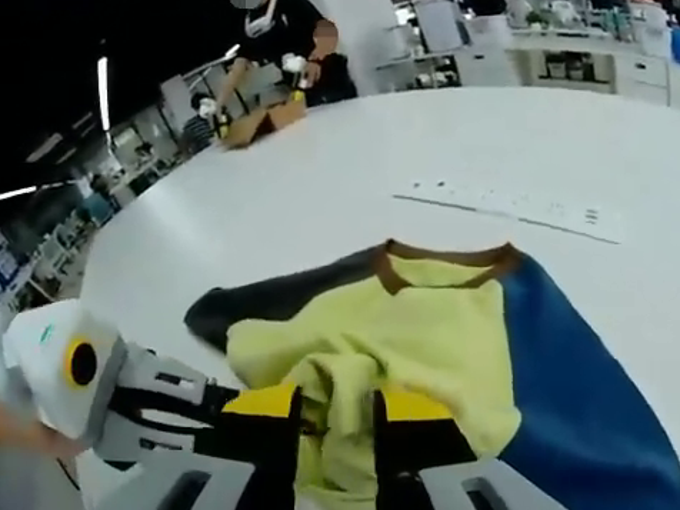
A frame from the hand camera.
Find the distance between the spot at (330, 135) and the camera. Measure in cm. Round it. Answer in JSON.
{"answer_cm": 74}
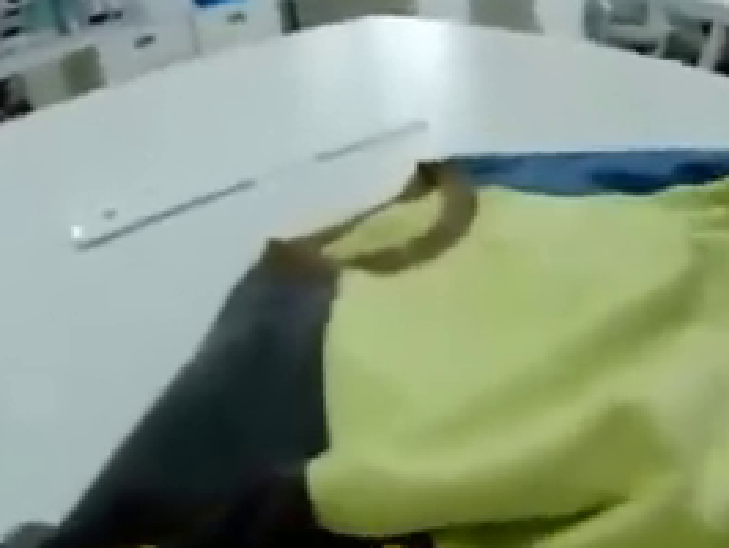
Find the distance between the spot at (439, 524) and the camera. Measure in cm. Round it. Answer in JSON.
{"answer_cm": 13}
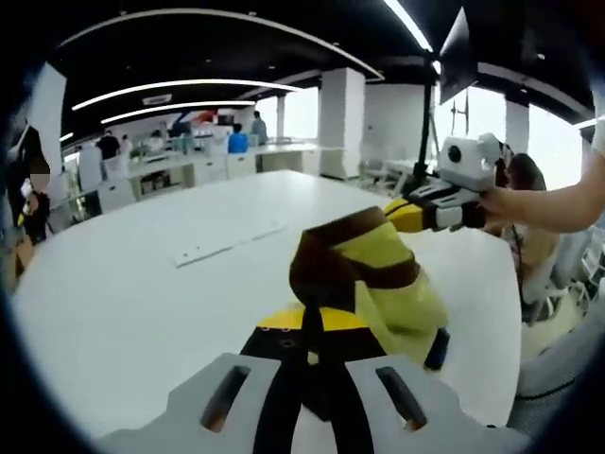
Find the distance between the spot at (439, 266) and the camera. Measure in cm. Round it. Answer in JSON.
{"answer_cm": 35}
